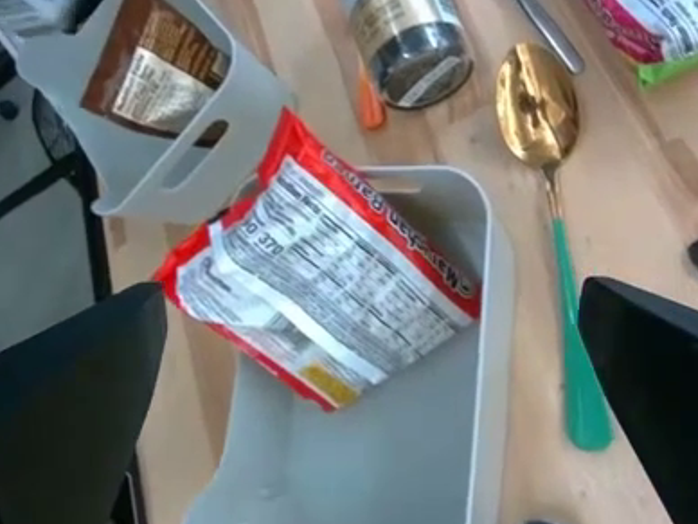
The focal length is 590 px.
gripper tip distance to the bin at (146,92): 10.8 inches.
approach-axis distance from the jaw tips to the red ramen packet at (319,278): 5.9 inches.
the red ramen packet at (319,278) lateral position vs fingertips: 0.6 inches to the left.
